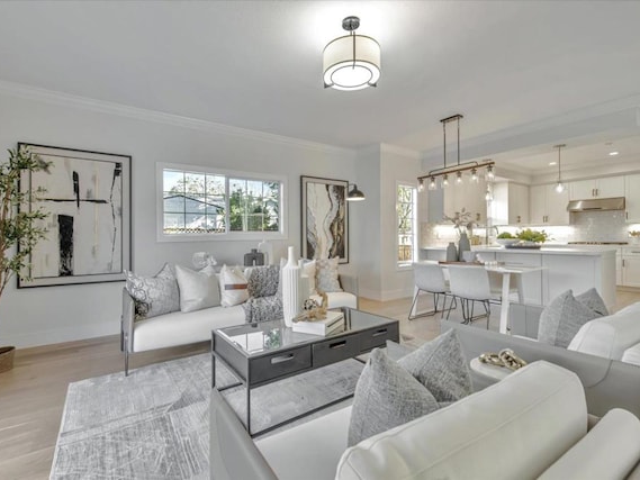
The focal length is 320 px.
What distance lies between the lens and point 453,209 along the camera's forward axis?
6.42 m

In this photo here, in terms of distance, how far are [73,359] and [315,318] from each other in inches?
96.6

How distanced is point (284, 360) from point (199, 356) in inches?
56.3

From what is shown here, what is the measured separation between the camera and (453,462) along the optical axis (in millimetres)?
568

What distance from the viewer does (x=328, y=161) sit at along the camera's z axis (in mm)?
5651

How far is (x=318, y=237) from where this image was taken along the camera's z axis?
5477 millimetres

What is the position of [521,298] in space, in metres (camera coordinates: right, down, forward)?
(2.40, 0.70, 3.88)

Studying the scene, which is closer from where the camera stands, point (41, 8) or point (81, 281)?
point (41, 8)

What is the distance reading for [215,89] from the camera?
3366 millimetres

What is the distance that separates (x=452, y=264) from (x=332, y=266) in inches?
58.2

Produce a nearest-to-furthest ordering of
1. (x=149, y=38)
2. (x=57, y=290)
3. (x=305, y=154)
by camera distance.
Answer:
(x=149, y=38), (x=57, y=290), (x=305, y=154)

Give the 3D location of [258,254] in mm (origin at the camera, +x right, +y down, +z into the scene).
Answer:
(-832, 195, 4306)

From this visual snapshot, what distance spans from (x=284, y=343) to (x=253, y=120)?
128 inches

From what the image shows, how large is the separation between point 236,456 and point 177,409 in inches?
61.5

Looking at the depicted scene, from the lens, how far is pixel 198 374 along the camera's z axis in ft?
8.65

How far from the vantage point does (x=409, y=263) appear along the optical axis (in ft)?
20.1

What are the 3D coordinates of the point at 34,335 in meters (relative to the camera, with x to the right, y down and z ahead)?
(-2.97, 0.99, 3.31)

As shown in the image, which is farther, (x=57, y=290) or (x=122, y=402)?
(x=57, y=290)

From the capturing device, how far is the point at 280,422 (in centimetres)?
199

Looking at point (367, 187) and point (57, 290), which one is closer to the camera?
point (57, 290)

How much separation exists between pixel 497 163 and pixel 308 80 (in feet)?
17.1

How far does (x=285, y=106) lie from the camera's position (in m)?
3.86

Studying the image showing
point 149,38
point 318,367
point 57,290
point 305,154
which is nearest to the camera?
point 318,367
